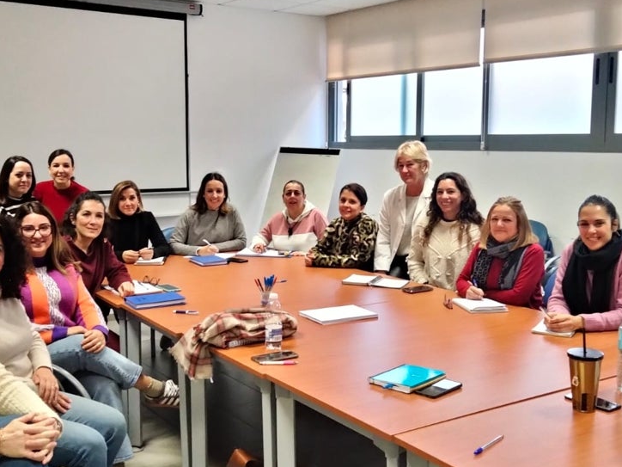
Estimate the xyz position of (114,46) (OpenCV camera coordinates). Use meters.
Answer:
(-1.76, -1.67, 6.13)

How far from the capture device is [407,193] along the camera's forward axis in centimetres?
440

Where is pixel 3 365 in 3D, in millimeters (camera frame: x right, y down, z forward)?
(-1064, 456, 2425)

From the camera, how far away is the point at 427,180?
173 inches

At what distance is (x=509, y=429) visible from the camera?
194cm

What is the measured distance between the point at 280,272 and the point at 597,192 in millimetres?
2597

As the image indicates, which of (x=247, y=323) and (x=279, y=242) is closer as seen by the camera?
(x=247, y=323)

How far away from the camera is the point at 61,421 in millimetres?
2296

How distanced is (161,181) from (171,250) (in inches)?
71.9

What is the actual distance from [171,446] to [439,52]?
4301 mm

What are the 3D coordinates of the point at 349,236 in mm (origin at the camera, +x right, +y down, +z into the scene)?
(245, 13, 4521)

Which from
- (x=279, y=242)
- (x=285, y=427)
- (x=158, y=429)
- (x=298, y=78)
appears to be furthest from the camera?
(x=298, y=78)

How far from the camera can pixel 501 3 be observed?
18.8ft

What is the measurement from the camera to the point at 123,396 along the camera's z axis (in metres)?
3.47

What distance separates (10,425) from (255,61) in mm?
5547

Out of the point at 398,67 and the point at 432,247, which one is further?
the point at 398,67

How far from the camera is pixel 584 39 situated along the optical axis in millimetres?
5199

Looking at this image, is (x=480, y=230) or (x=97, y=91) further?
(x=97, y=91)

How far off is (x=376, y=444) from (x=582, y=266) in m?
1.54

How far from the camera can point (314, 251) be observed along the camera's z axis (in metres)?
4.59

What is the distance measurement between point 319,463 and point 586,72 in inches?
150

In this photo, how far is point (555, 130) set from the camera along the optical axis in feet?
18.8

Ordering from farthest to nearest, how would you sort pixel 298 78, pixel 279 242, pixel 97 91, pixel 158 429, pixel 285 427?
pixel 298 78, pixel 97 91, pixel 279 242, pixel 158 429, pixel 285 427
